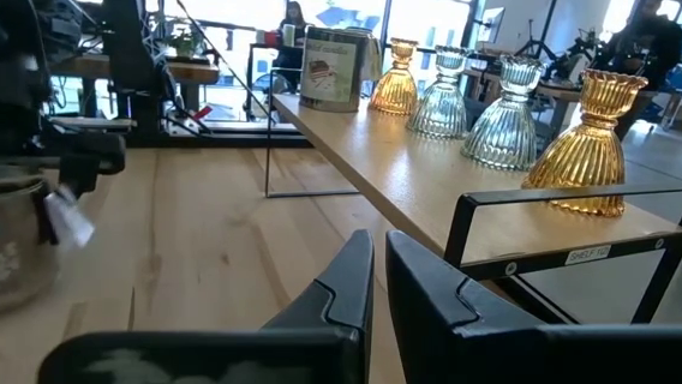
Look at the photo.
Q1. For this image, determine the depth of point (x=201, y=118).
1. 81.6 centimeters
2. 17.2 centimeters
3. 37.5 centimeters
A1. 1. 81.6 centimeters

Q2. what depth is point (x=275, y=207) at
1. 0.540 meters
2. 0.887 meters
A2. 1. 0.540 meters

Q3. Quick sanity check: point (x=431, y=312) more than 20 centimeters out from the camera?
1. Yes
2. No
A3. 2. No

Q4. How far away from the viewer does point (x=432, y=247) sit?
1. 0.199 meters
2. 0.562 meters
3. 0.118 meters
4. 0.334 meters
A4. 1. 0.199 meters

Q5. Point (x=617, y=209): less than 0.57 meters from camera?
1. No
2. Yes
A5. 2. Yes

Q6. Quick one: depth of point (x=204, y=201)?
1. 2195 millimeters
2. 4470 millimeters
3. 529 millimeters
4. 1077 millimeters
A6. 3. 529 millimeters

